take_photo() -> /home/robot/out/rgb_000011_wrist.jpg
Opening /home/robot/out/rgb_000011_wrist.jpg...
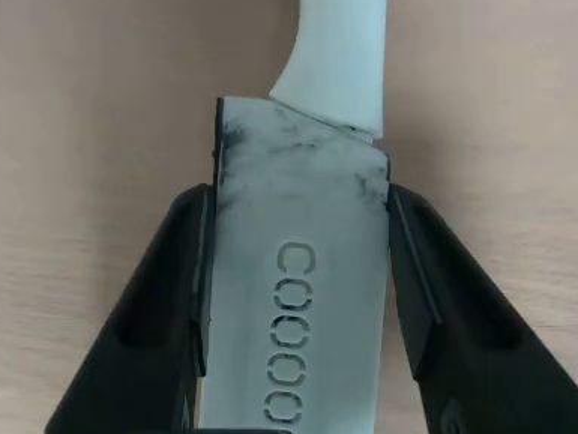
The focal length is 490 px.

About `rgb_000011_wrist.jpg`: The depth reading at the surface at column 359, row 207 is 5 inches.
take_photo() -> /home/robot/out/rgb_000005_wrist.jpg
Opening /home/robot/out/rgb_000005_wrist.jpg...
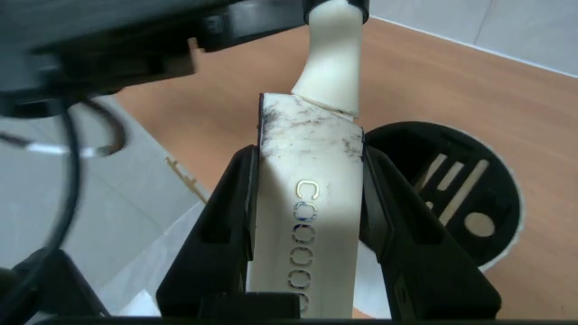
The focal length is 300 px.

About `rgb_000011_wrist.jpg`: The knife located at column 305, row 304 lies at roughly 5 inches from the camera.
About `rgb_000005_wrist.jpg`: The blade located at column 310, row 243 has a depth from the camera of 5 inches.
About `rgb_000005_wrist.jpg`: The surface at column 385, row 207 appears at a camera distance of 4 inches.
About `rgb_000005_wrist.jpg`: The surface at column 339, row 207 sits 5 inches from the camera.
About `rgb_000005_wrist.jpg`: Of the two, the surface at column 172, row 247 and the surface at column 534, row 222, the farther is the surface at column 172, row 247.
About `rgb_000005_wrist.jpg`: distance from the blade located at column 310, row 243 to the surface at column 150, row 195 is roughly 49 inches
